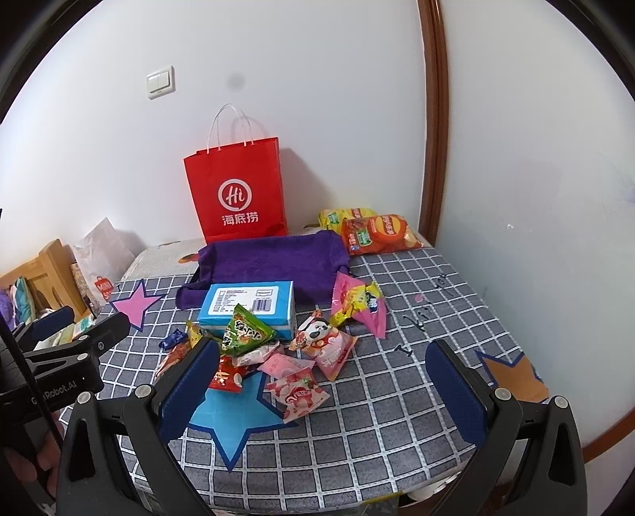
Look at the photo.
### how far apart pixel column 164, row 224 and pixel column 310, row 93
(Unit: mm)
593 mm.

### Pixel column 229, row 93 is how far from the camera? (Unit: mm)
490 mm.

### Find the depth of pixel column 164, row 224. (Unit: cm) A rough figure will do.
66 cm.

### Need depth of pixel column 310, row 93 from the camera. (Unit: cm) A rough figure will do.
53 cm.

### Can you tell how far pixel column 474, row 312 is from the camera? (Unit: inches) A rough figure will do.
16 in.

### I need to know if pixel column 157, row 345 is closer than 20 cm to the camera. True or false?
False.

